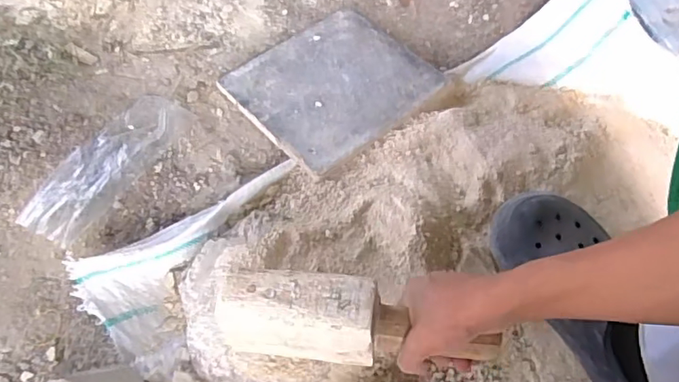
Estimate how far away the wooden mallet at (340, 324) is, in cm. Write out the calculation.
Edges: (215, 304), (502, 337)
Real span: about 26.1 cm
Span in the image = sqrt((502 - 215)^2 + (337 - 304)^2) = 289 px
Focal length: about 540 px
Distance = focal length * real span / span in the image = 540 * 26.1 / 289 = 48.8 cm
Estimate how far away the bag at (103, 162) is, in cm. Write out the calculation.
Edges: (169, 100), (37, 235)
Real span: about 25.2 cm
Span in the image = sqrt((169 - 37)^2 + (235 - 100)^2) = 189 px
Distance = focal length * real span / span in the image = 540 * 25.2 / 189 = 72.0 cm
